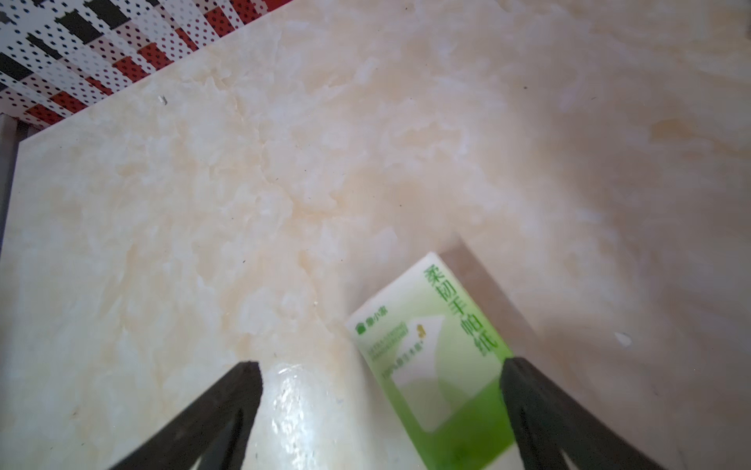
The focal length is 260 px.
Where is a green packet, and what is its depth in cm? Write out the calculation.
Location: (434, 349)
Edge pixels: (388, 399), (499, 335)
Size in pixels = sqrt((499 - 388)**2 + (399 - 335)**2) = 128 px
Physical size ~ 5.1 cm
Depth = focal length * physical size / size in pixels = 260 * 5.1 / 128 = 10.4 cm
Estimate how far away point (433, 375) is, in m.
0.107
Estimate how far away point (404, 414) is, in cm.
10.5
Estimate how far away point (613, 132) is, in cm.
15.0
